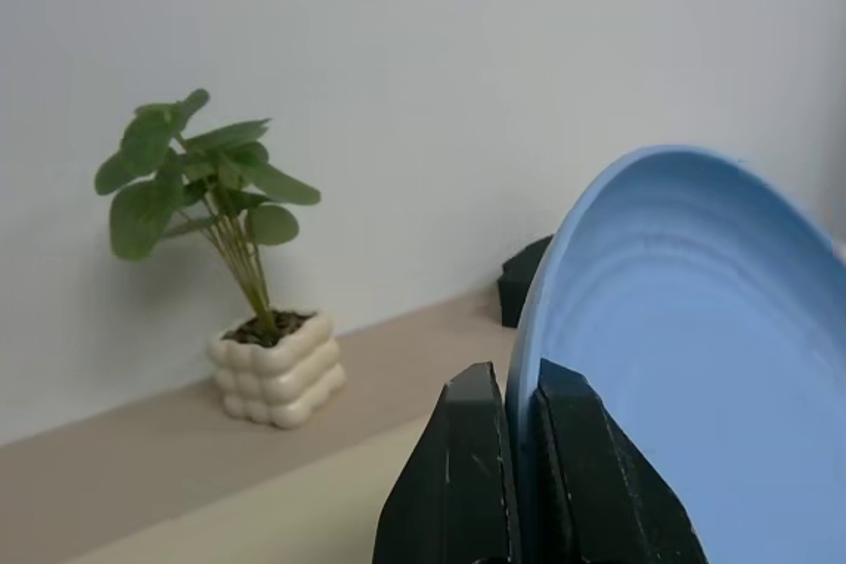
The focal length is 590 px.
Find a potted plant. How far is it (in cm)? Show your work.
Position in the image: (265, 363)
Edge pixels: (136, 109), (335, 388)
Size in pixels = √((335 - 136)² + (388 - 109)²) = 343 px
True size ≈ 27.8 cm
Distance = focal length × true size / size in pixels = 590 × 27.8 / 343 = 47.8 cm
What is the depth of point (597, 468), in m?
0.07
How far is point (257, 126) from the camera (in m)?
0.46
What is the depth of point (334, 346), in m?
0.55
